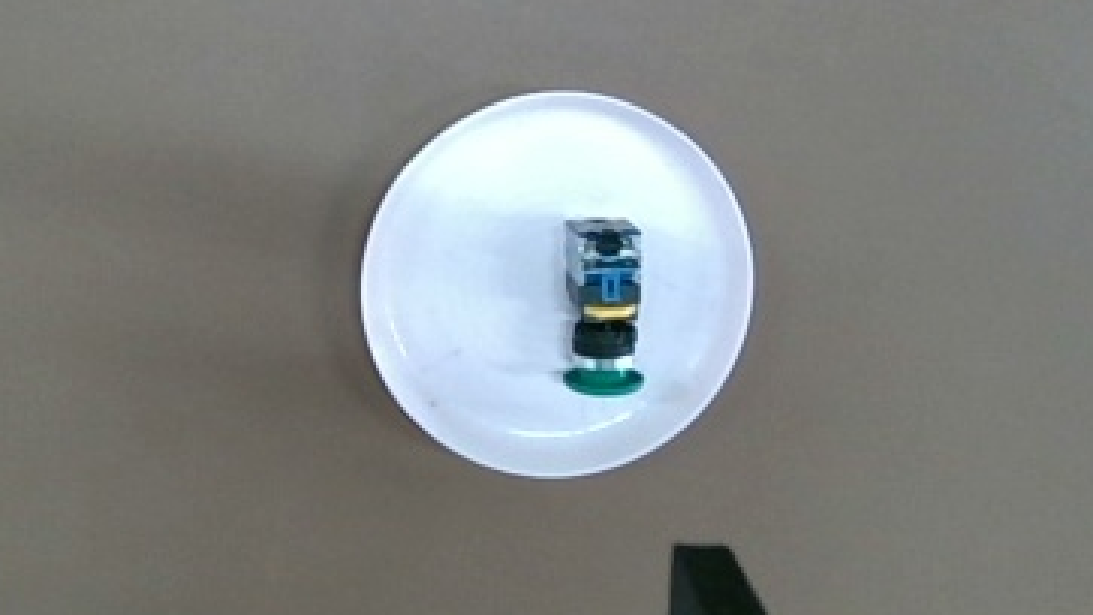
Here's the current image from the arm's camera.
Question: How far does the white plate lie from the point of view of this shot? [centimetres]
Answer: 55.4

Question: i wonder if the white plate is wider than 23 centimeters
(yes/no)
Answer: No.

